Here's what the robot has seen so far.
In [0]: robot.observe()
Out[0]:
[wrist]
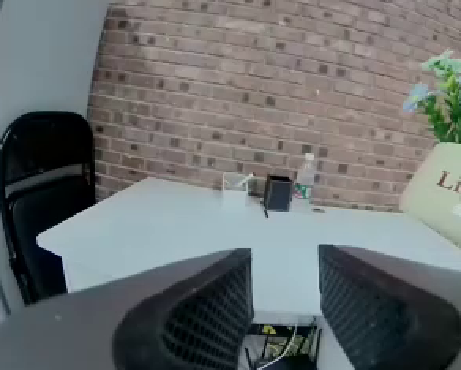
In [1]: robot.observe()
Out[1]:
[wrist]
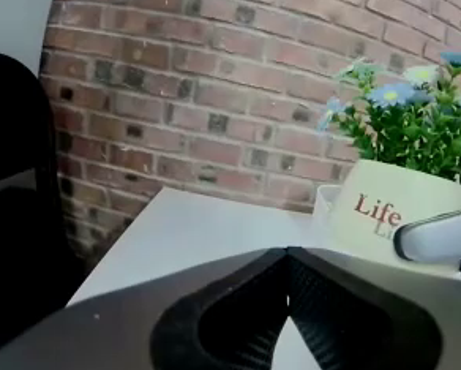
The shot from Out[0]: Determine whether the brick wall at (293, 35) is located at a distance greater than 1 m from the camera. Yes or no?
No.
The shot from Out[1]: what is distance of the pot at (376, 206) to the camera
Around 0.154 m.
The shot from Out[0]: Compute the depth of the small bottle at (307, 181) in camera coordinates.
I'd say 0.579 m.
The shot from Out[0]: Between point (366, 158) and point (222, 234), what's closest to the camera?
point (222, 234)
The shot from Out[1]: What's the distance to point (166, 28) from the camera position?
About 0.416 m from the camera.
